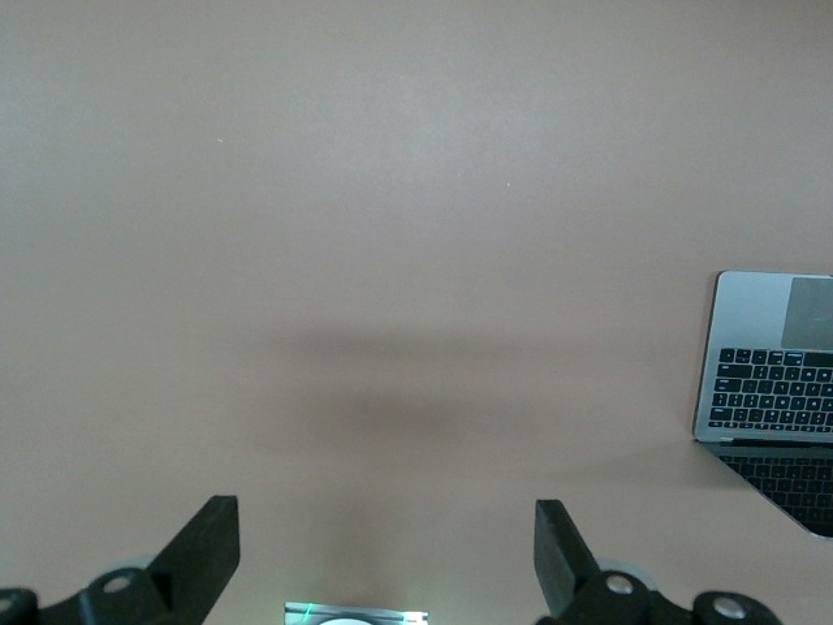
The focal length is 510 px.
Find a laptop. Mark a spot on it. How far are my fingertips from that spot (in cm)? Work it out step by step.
Where the fingertips would meet: at (388, 509), depth ≈ 16.4 cm
Laptop: at (764, 402), depth ≈ 60.7 cm
Ahead = object depth - fingertip depth = 60.7 - 16.4 = 44.3 cm
Right of the fingertips ≈ 42.8 cm
Down from the fingertips ≈ 4.1 cm
Distance = sqrt(ahead^2 + right^2 + down^2) = sqrt(44.3^2 + 42.8^2 + 4.1^2) = 61.7 cm
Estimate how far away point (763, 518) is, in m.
0.642
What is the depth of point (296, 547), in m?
0.666
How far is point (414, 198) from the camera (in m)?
0.576
